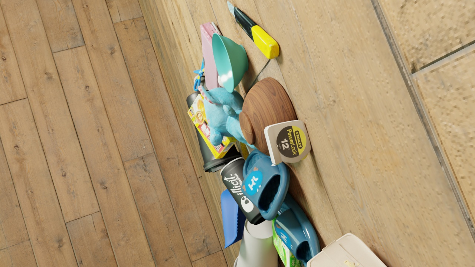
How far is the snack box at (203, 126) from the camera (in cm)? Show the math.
Edge pixels: (191, 104), (227, 151)
Real span across the line of sight ~ 14.7 cm
Span in the image = sqrt((227 - 191)**2 + (151 - 104)**2) = 59 px
Focal length ~ 340 px
Distance from the camera = focal length * real span / span in the image = 340 * 14.7 / 59 = 84.7 cm
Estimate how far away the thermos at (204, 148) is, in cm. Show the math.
Edge pixels: (186, 98), (228, 162)
Real span across the line of sight ~ 20.8 cm
Span in the image = sqrt((228 - 186)**2 + (162 - 98)**2) = 77 px
Distance from the camera = focal length * real span / span in the image = 340 * 20.8 / 77 = 91.8 cm
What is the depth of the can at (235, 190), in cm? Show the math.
Edge pixels: (234, 159), (256, 224)
Real span across the line of sight ~ 16.3 cm
Span in the image = sqrt((256 - 234)**2 + (224 - 159)**2) = 69 px
Distance from the camera = focal length * real span / span in the image = 340 * 16.3 / 69 = 80.3 cm
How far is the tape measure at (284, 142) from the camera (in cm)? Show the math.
Edge pixels: (283, 122), (293, 163)
Real span across the line of sight ~ 6.4 cm
Span in the image = sqrt((293 - 283)**2 + (163 - 122)**2) = 42 px
Distance from the camera = focal length * real span / span in the image = 340 * 6.4 / 42 = 51.8 cm
